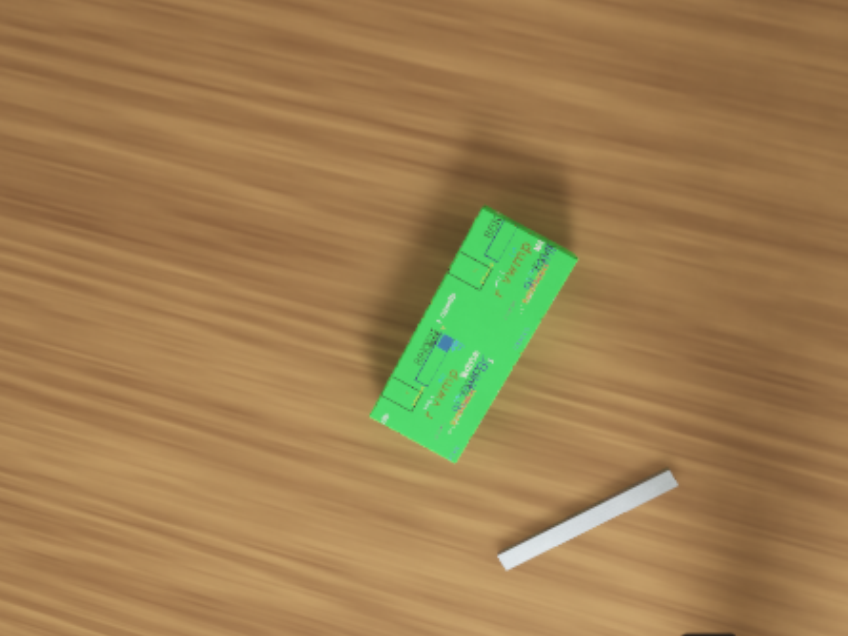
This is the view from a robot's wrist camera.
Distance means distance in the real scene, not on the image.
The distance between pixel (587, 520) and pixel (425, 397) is 10.8 centimeters.
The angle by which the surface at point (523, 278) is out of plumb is 90°.
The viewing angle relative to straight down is 12°.
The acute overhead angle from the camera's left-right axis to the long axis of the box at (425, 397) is 62°.
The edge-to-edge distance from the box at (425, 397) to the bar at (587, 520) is 6.1 centimeters.
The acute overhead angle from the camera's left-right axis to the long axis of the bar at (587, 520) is 33°.
